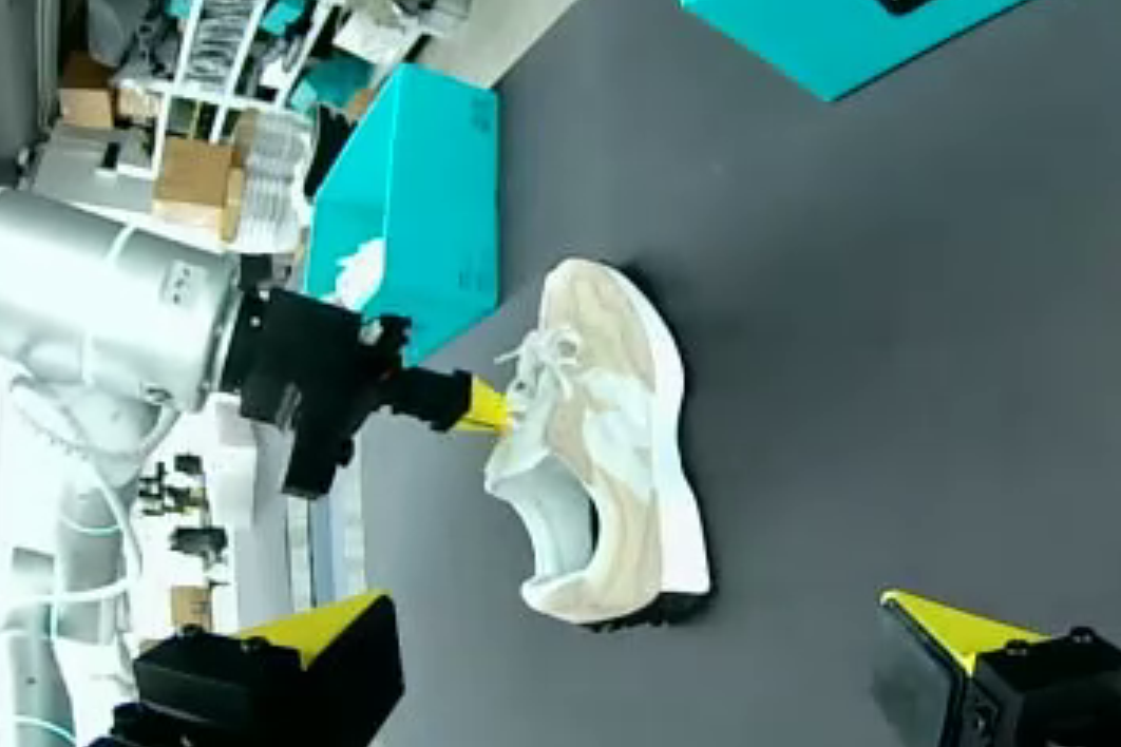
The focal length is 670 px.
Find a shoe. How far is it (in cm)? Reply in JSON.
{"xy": [584, 466], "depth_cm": 42.6}
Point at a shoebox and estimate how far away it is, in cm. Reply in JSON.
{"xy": [400, 245], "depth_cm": 64.7}
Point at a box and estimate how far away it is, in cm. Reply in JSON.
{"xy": [191, 197], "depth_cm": 237.1}
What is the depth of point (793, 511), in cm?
40.5
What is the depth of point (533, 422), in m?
0.430
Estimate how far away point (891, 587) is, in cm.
34.6
